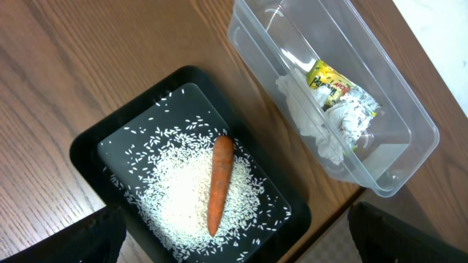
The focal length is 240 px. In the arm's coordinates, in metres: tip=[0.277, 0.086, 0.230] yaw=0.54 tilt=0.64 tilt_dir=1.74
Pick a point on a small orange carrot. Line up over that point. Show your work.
Small orange carrot: pixel (219, 183)
Going straight down, the gripper lands at: (188, 178)
Error right in the picture ~ 0.039 m
Error up in the picture ~ -0.006 m
Picture right, in the arm's axes = (cos(yaw), sin(yaw)) = (cos(0.54), sin(0.54)) = (0.858, 0.514)
Picture up, in the arm's axes = (-sin(yaw), cos(yaw)) = (-0.514, 0.858)
Move = error right * picture right + error up * picture up = 0.039 * (0.858, 0.514) + (-0.006) * (-0.514, 0.858) = (0.037, 0.015) m
Target = tip + move = (0.277, 0.086) + (0.037, 0.015) = (0.314, 0.101) m
Distance to move = sqrt(0.037**2 + 0.015**2) = 0.040 m
Already lined up (within 0.02 m)? 0.040 >= 0.02, so no
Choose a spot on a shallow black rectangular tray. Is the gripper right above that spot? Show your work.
Shallow black rectangular tray: pixel (88, 153)
Going straight down, the gripper lands at: (188, 178)
Error right in the picture ~ -0.123 m
Error up in the picture ~ 0.030 m
Picture right, in the arm's axes = (cos(yaw), sin(yaw)) = (cos(0.54), sin(0.54)) = (0.858, 0.514)
Picture up, in the arm's axes = (-sin(yaw), cos(yaw)) = (-0.514, 0.858)
Move = error right * picture right + error up * picture up = -0.123 * (0.858, 0.514) + 0.030 * (-0.514, 0.858) = (-0.121, -0.037) m
Target = tip + move = (0.277, 0.086) + (-0.121, -0.037) = (0.156, 0.049) m
Distance to move = sqrt((-0.121)**2 + (-0.037)**2) = 0.127 m
Lined up (within 0.02 m)? 0.127 >= 0.02, so no
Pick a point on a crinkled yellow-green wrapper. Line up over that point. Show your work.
Crinkled yellow-green wrapper: pixel (340, 90)
Going straight down, the gripper lands at: (188, 178)
Error right in the picture ~ 0.213 m
Error up in the picture ~ 0.129 m
Picture right, in the arm's axes = (cos(yaw), sin(yaw)) = (cos(0.54), sin(0.54)) = (0.858, 0.514)
Picture up, in the arm's axes = (-sin(yaw), cos(yaw)) = (-0.514, 0.858)
Move = error right * picture right + error up * picture up = 0.213 * (0.858, 0.514) + 0.129 * (-0.514, 0.858) = (0.116, 0.220) m
Target = tip + move = (0.277, 0.086) + (0.116, 0.220) = (0.393, 0.306) m
Distance to move = sqrt(0.116**2 + 0.220**2) = 0.249 m
Already lined up (within 0.02 m)? 0.249 >= 0.02, so no
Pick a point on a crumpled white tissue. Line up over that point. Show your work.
Crumpled white tissue: pixel (311, 124)
Going straight down, the gripper lands at: (188, 178)
Error right in the picture ~ 0.153 m
Error up in the picture ~ 0.073 m
Picture right, in the arm's axes = (cos(yaw), sin(yaw)) = (cos(0.54), sin(0.54)) = (0.858, 0.514)
Picture up, in the arm's axes = (-sin(yaw), cos(yaw)) = (-0.514, 0.858)
Move = error right * picture right + error up * picture up = 0.153 * (0.858, 0.514) + 0.073 * (-0.514, 0.858) = (0.094, 0.141) m
Target = tip + move = (0.277, 0.086) + (0.094, 0.141) = (0.371, 0.227) m
Distance to move = sqrt(0.094**2 + 0.141**2) = 0.169 m
Already lined up (within 0.02 m)? 0.169 >= 0.02, so no
